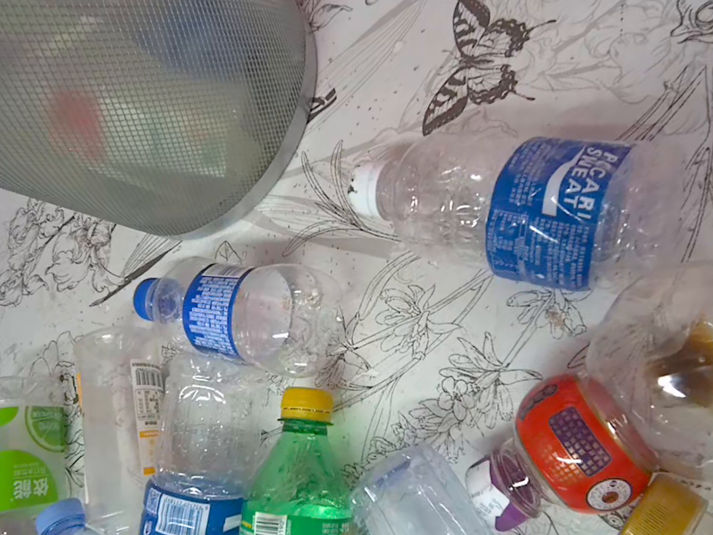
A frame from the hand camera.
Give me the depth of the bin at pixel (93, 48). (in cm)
23.8
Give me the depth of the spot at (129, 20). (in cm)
24.5
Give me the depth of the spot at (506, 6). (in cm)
33.0
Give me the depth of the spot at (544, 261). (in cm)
23.6
